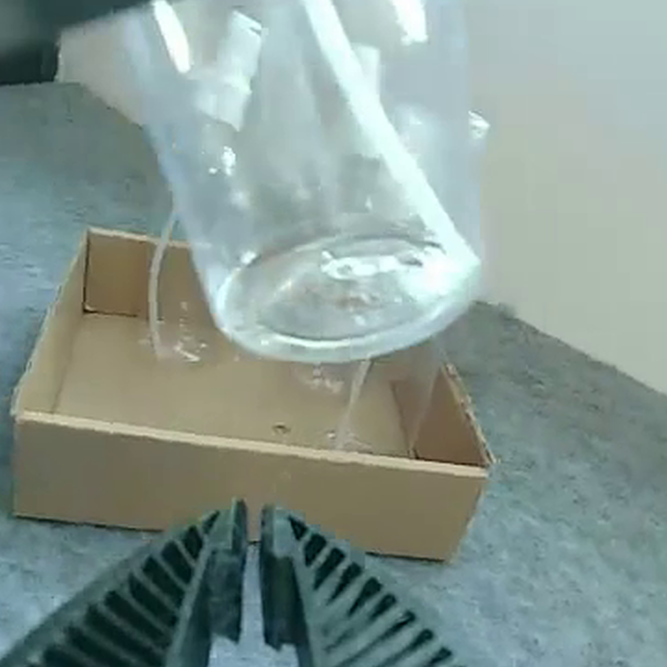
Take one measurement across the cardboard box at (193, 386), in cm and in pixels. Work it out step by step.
Real size: about 15.6 cm
Endpoints: (26, 370), (472, 415)
Apparent size = sqrt((472 - 26)^2 + (415 - 370)^2) = 448 px
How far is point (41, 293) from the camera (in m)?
0.398
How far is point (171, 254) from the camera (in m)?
0.372
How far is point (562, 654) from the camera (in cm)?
27.0
